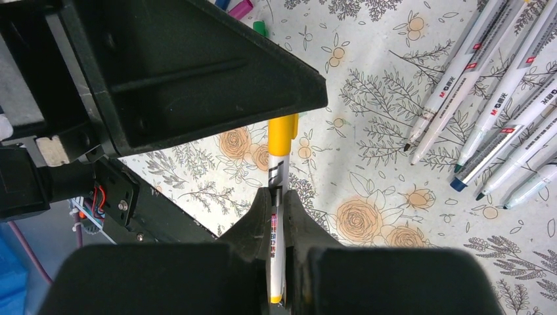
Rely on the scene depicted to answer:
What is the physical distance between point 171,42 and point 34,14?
39 millimetres

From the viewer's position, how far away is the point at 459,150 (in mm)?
208

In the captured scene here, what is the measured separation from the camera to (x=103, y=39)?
0.300 ft

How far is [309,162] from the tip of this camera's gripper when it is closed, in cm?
11.9

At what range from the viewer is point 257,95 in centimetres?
11.4

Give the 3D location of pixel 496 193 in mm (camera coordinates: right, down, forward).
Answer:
(155, 24, 201)

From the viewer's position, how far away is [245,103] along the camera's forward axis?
114 mm

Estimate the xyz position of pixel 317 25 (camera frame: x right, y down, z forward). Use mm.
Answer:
(31, -117, 243)

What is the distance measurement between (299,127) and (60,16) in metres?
0.198

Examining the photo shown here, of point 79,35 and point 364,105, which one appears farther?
point 364,105

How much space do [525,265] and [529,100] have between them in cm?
11.6

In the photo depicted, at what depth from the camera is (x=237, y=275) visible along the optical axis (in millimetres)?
44

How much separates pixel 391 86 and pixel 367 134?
4.1cm

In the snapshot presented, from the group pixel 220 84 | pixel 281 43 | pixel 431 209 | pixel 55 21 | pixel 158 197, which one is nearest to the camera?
pixel 55 21

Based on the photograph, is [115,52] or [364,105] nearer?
[115,52]

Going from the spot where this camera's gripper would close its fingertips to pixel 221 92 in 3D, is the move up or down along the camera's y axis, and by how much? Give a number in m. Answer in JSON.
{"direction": "up", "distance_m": 0.045}

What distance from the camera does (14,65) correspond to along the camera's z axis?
0.260ft

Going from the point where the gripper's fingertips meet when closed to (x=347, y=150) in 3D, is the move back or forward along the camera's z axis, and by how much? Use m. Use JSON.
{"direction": "forward", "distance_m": 0.098}

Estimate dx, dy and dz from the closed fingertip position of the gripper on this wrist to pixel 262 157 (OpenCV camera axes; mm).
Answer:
(-18, -22, 137)

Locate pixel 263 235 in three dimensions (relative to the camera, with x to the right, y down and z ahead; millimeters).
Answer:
(-5, 22, 84)

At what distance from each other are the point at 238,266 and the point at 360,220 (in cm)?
22.5

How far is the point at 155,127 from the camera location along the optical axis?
110 mm

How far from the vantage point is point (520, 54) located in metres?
0.179

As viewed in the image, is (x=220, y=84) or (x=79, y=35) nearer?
(x=79, y=35)

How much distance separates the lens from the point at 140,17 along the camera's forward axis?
0.319ft

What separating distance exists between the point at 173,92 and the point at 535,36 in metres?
0.216

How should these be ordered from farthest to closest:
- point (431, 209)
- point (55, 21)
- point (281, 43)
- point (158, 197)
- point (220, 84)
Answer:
point (158, 197), point (281, 43), point (431, 209), point (220, 84), point (55, 21)
